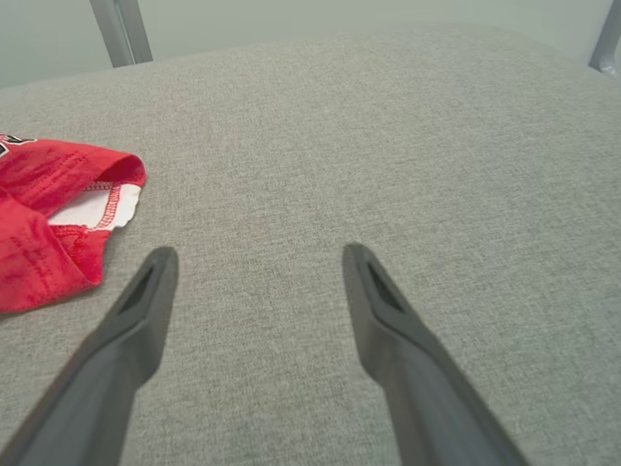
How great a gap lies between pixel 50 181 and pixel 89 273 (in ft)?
0.191

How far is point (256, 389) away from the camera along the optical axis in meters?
0.153

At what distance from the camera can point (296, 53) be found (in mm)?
364

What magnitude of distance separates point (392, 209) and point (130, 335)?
16.1 cm

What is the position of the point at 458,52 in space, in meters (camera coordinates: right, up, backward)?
(0.120, 0.149, -0.360)

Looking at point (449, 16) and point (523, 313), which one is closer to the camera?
point (523, 313)

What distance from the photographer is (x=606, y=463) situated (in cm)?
14.7

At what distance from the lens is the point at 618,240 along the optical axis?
0.687 feet

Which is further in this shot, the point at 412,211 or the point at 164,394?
the point at 412,211

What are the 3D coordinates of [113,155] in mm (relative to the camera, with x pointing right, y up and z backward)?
(-104, 41, -208)

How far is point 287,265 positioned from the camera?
19.0cm

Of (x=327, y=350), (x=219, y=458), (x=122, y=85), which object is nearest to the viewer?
(x=219, y=458)

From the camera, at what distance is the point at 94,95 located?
1.036ft

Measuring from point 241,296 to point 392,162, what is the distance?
121 millimetres

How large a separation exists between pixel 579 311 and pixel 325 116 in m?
0.173

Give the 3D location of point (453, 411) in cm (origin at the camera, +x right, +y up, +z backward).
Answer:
(2.2, -2.8, -7.0)

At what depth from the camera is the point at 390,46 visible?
0.372 m

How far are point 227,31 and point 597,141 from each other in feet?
1.898

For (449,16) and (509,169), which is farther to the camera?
(449,16)

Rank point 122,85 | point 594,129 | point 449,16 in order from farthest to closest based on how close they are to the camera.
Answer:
point 449,16
point 122,85
point 594,129

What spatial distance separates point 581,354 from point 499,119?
0.160m

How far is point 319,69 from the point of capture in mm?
335

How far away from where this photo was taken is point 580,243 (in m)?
0.207
